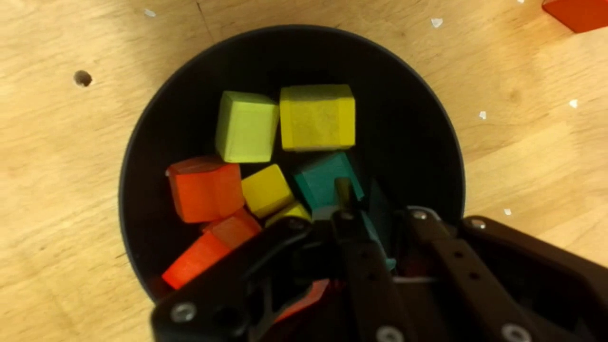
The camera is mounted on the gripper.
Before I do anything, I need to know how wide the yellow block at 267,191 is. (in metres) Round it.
0.03 m
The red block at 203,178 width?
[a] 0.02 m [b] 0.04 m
b
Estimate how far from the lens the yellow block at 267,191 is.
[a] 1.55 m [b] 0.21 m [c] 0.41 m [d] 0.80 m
b
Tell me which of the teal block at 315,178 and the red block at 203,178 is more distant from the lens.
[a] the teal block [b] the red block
a
